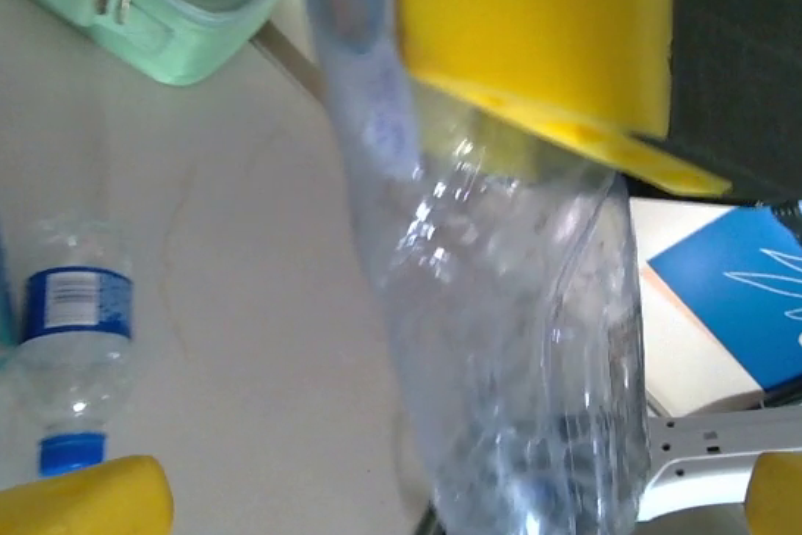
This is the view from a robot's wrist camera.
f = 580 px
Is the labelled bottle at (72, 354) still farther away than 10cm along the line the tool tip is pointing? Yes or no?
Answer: yes
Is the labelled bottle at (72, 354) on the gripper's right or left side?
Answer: left
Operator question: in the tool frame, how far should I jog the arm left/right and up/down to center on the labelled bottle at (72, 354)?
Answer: left: 21.1cm, down: 10.8cm
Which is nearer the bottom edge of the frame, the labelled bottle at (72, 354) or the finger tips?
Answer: the finger tips
